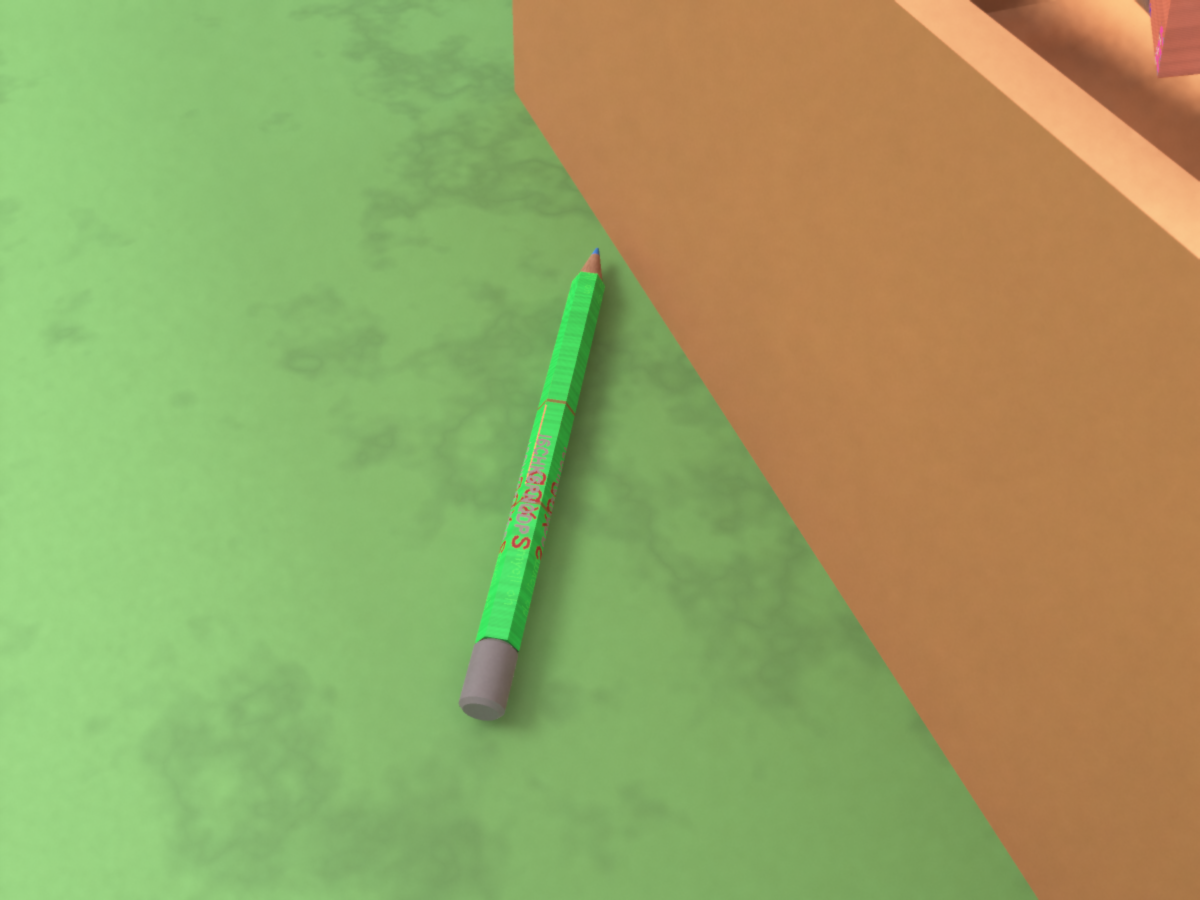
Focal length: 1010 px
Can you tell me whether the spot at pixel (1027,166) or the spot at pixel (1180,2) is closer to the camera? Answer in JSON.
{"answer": "spot at pixel (1027,166)"}
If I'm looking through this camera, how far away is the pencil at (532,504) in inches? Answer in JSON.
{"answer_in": 9.0}
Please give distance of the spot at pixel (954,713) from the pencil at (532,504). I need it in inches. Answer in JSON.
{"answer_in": 3.9}
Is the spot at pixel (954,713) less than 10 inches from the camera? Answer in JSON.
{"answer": true}
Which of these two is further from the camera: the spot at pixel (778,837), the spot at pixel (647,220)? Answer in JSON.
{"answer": "spot at pixel (647,220)"}
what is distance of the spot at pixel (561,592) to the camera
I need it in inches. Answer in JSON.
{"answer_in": 8.9}
